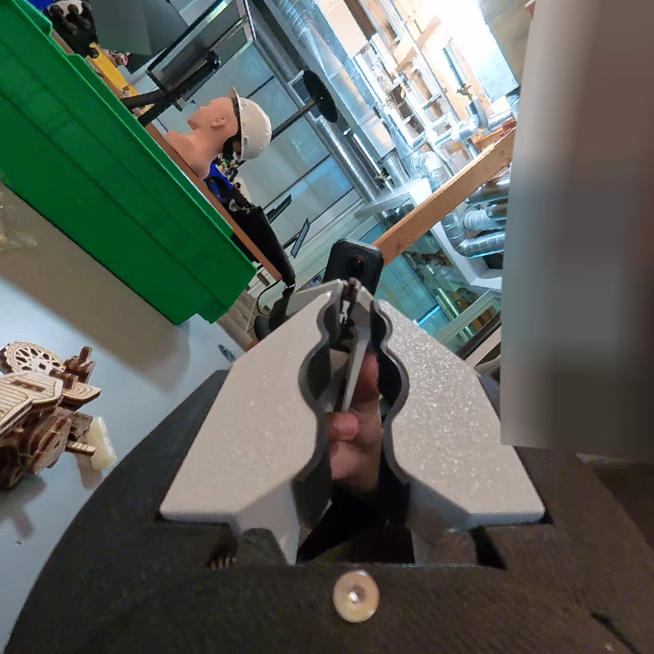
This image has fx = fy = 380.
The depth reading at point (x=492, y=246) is three hundred seventy-two centimetres.
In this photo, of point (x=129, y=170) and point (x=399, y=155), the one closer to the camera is point (x=129, y=170).
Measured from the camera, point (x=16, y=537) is fourteen centimetres away.
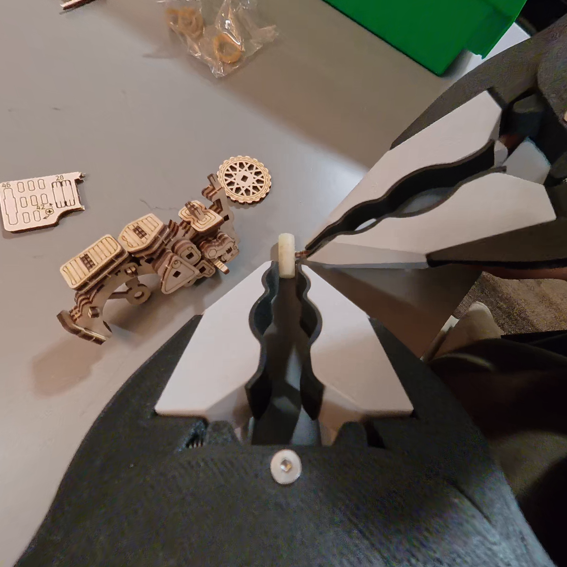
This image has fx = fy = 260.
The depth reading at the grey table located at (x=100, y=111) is sixteen centimetres.
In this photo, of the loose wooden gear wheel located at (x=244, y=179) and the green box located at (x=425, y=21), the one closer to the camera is the loose wooden gear wheel.
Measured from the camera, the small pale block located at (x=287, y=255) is fifteen centimetres away.
